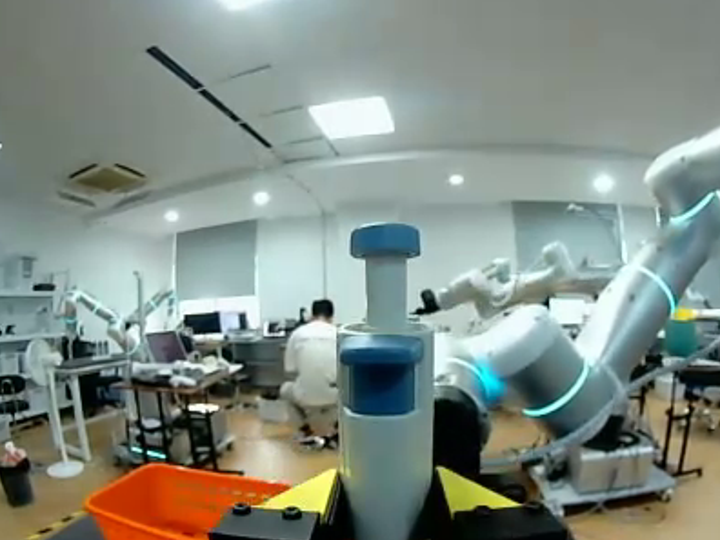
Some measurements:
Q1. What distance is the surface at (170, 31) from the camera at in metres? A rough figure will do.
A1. 1.7

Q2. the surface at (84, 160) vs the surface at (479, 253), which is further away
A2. surface at (479, 253)

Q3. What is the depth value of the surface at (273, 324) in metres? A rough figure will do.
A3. 5.3

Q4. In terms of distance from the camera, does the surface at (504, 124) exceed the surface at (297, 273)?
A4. no

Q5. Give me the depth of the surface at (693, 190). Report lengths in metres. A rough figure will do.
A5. 0.4

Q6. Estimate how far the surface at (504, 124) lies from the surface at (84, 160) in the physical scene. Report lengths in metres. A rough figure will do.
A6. 3.9

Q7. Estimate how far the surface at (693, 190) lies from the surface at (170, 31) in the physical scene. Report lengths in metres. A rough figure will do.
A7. 2.4

